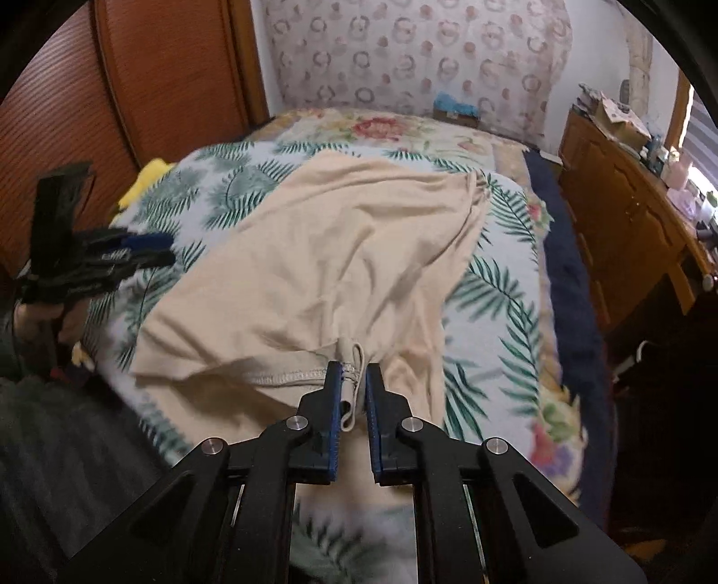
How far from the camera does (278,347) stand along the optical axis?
18.9 cm

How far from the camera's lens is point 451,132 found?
1.111m

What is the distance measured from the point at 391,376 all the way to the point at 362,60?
2202 mm

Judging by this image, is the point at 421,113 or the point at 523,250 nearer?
the point at 523,250

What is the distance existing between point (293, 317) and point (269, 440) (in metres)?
0.137

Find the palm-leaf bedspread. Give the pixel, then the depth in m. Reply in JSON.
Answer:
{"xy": [494, 288], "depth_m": 0.234}

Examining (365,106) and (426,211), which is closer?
(426,211)

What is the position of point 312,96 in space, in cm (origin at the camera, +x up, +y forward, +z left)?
(164.1, 180.1, 32.3)

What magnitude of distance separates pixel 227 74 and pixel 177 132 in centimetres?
43.6

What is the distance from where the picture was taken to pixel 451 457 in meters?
0.063

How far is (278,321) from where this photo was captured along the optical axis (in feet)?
0.662

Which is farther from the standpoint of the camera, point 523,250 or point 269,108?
point 269,108

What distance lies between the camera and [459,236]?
9.94 inches

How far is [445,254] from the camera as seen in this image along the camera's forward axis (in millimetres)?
237

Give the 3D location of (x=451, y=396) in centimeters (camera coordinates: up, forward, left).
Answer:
(-7.2, 18.4, -7.3)

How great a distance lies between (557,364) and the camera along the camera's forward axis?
42.1 centimetres

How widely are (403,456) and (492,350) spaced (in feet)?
0.534

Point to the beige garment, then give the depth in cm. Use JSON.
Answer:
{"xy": [324, 251], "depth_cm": 24.2}

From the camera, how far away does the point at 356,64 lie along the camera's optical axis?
59.18 inches
